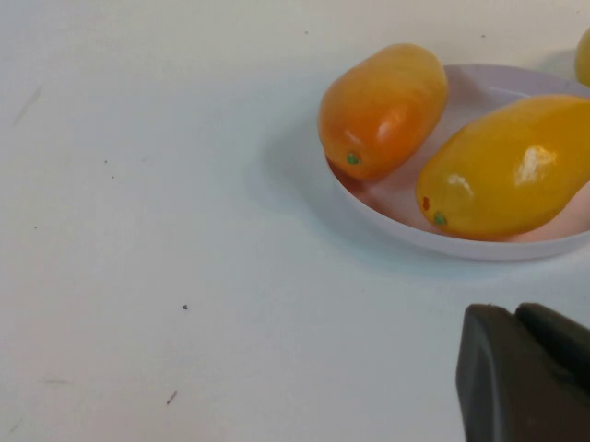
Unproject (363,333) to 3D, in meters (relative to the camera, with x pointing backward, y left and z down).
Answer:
(-0.259, -0.034, 0.049)

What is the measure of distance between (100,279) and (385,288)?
0.154m

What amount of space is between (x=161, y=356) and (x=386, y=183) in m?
0.166

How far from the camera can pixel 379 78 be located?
0.312m

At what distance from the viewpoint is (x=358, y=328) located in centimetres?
26.2

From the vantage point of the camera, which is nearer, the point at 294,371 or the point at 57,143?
the point at 294,371

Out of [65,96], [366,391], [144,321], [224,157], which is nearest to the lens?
[366,391]

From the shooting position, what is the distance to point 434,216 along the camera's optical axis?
284mm

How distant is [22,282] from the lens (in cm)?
31.1

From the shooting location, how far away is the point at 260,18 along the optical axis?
0.561m

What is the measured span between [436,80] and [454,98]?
0.073 m

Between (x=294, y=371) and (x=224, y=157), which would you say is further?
(x=224, y=157)

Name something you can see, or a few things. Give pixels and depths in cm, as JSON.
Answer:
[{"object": "pink plate", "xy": [461, 244], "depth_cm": 27.0}]

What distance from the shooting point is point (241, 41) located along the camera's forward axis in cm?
52.3

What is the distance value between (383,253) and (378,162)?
0.164 ft

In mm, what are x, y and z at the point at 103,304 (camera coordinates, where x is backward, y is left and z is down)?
(-292, 98, 40)

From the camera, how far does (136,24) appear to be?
0.584 m

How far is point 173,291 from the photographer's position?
293mm
